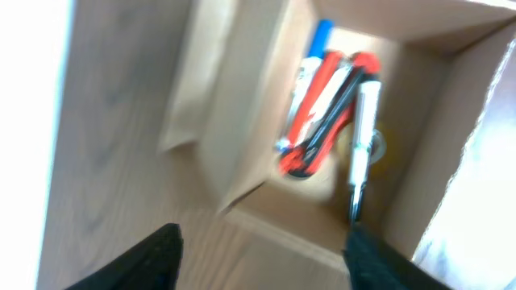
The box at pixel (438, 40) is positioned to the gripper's right.
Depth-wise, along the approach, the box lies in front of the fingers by 15.1 centimeters.
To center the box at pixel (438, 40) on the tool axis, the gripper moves 14.2 centimeters right and 5.6 centimeters up.
